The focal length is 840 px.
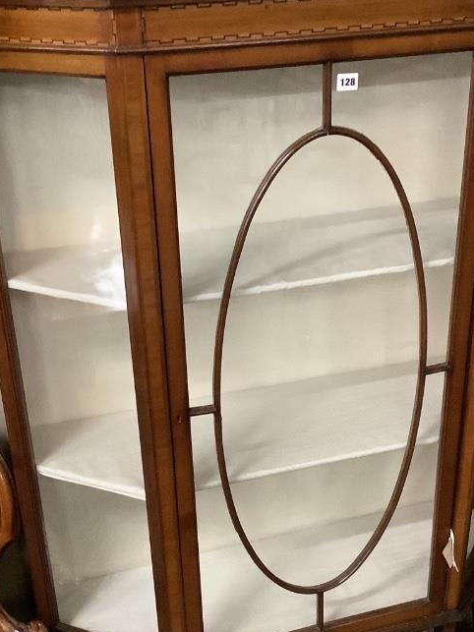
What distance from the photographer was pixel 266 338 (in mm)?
1278

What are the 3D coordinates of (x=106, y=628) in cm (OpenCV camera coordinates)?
(-22, 52, 137)

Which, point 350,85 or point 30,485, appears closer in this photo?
point 350,85

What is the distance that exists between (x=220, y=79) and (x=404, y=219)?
0.33 meters

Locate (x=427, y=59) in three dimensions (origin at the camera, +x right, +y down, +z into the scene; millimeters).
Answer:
(246, -331, 1101)

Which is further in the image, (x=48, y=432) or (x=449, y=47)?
(x=48, y=432)

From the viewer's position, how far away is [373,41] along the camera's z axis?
1026 millimetres

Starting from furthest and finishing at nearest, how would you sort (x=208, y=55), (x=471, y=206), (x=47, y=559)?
(x=47, y=559), (x=471, y=206), (x=208, y=55)

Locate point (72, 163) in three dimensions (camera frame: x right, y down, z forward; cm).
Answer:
(-21, -20, 111)

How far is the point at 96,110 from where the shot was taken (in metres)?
1.02

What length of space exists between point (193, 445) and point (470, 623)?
38.8 inches

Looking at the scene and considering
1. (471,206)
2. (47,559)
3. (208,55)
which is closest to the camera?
(208,55)

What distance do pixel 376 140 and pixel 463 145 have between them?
12cm

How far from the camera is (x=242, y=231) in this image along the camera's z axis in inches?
43.8

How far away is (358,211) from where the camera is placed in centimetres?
120

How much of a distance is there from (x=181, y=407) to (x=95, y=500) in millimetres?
303

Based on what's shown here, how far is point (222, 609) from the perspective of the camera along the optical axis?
53.5 inches

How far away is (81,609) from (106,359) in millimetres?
469

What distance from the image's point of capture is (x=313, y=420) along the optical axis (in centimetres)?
133

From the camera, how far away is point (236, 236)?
1116mm

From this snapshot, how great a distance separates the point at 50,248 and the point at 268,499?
0.53 metres

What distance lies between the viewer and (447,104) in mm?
1139

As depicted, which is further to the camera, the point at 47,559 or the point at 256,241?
the point at 47,559
